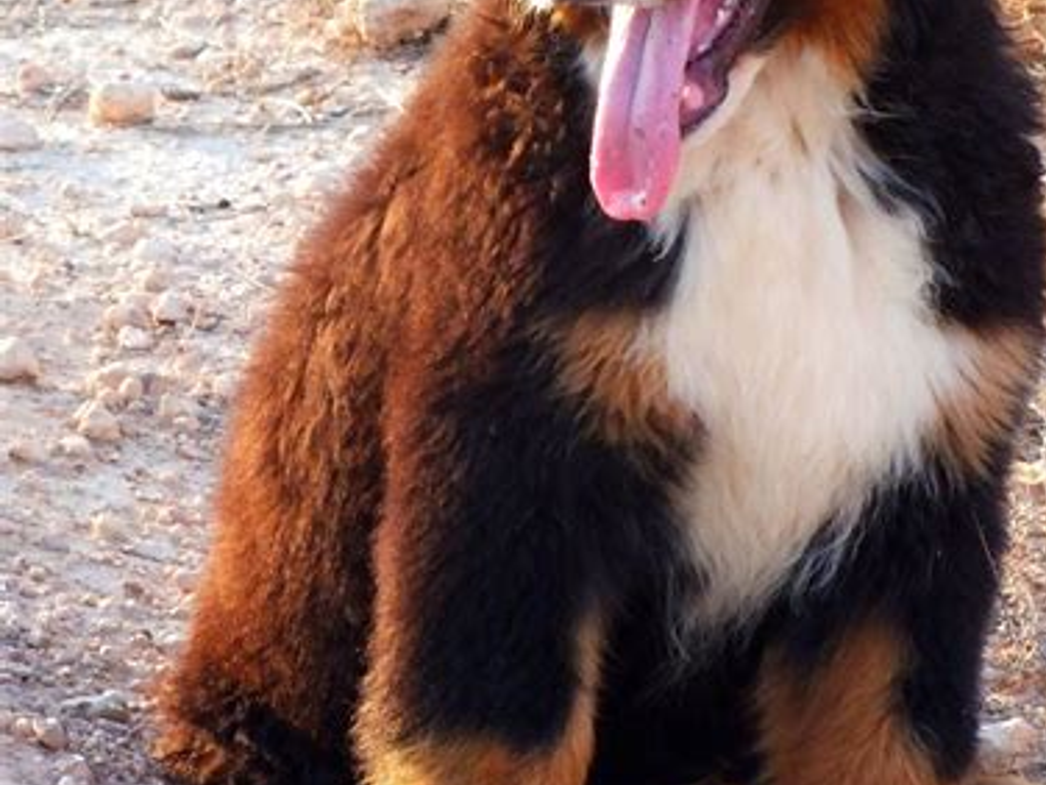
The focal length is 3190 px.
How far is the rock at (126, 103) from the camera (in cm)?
870.3
